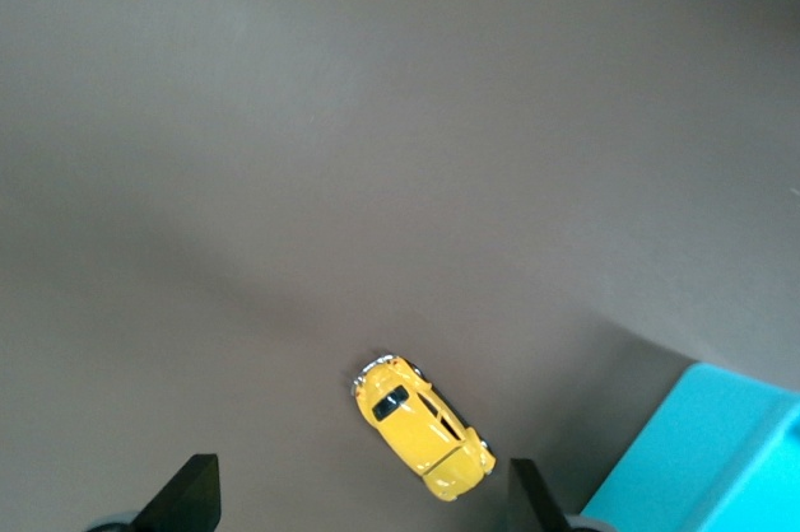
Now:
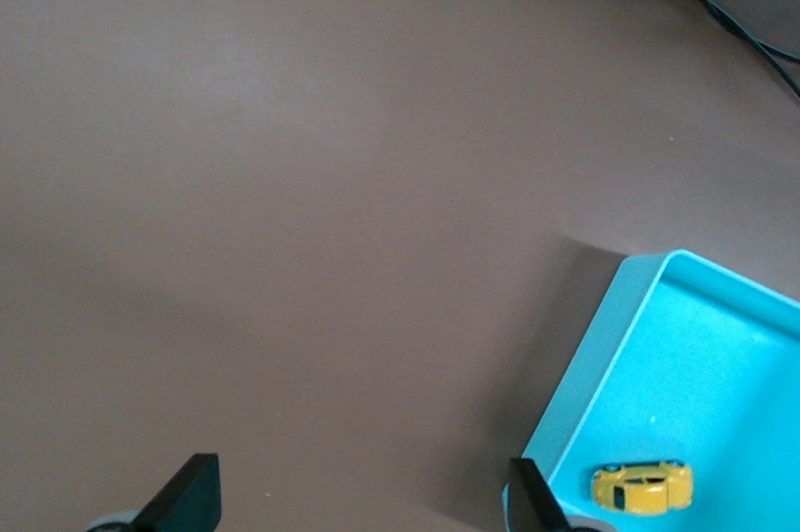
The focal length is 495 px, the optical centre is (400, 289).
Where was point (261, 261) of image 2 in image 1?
[135, 291]
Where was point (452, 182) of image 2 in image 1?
[446, 212]
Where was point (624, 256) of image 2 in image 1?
[693, 361]
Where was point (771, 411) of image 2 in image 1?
out of view
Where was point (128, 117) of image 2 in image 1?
out of view
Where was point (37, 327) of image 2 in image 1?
out of view
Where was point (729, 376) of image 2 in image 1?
out of view
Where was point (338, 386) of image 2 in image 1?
[231, 492]
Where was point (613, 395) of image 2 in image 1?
out of view
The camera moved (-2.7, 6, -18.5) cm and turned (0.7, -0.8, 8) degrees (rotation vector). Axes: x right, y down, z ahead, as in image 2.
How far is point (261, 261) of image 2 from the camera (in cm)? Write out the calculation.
Same point in image 1: (135, 291)
Lens distortion: small
With the camera's turn undone = (135, 291) rotated by (-0.7, 0.8, -8) degrees = (147, 333)
Disparity in x = 147 - 261 = -114 px
Pixels from centre = 147 - 400 = -253 px
Depth = (focal length * move right - pixels from centre * move ahead) / disparity = (495 * (-2.7) - (-253) * (-18.5)) / (-114) = (-1336.5 - 4680.5) / (-114) = -6017 / (-114) = 52.8 cm
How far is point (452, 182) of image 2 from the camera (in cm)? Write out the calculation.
Same point in image 1: (446, 212)
Lens distortion: small
With the camera's turn undone = (446, 212) rotated by (-0.7, 0.8, -8) degrees = (442, 212)
Disparity in y = 212 - 182 = 30 px
Pixels from centre = 212 - 289 = -77 px
Depth = (focal length * move down - pixels from centre * move ahead) / disparity = (495 * 6 - (-77) * (-18.5)) / 30 = (2970 - 1424.5) / 30 = 1545.5 / 30 = 51.5 cm
